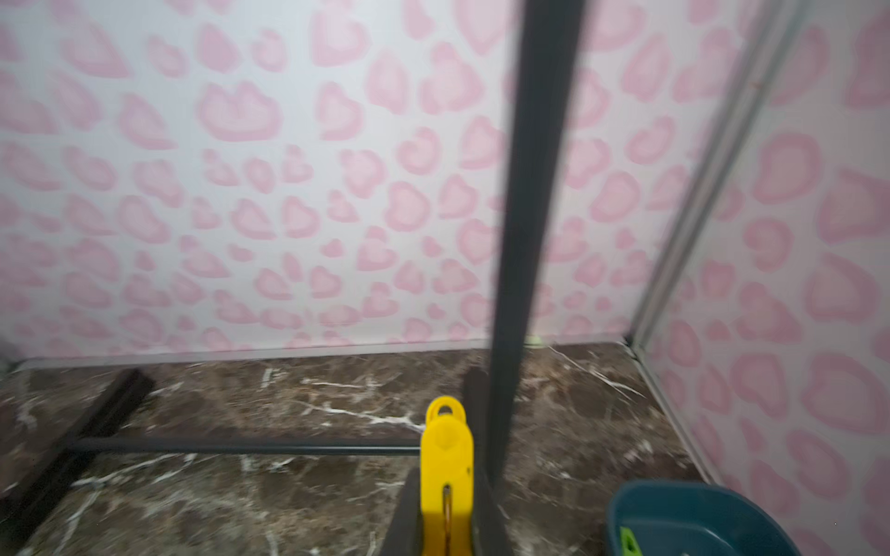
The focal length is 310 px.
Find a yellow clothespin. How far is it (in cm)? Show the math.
Location: (445, 448)
Opposite edges: (421, 475), (473, 475)
Size in pixels = 473 − 421 = 52 px
Real size ≈ 1.2 cm
Distance from the camera = focal length × real size / size in pixels = 310 × 1.2 / 52 = 7.2 cm
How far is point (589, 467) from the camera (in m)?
0.40
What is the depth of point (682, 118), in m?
0.39
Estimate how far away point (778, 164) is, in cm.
34.7
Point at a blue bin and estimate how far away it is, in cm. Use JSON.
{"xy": [683, 488], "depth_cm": 32.4}
